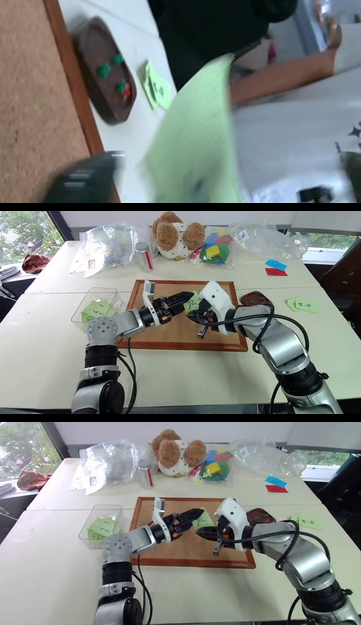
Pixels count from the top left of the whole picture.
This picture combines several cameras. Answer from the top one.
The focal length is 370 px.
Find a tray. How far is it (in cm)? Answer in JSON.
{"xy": [89, 41], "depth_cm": 31.9}
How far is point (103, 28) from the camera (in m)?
0.35
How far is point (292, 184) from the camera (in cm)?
84.1
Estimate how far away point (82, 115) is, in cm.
26.4
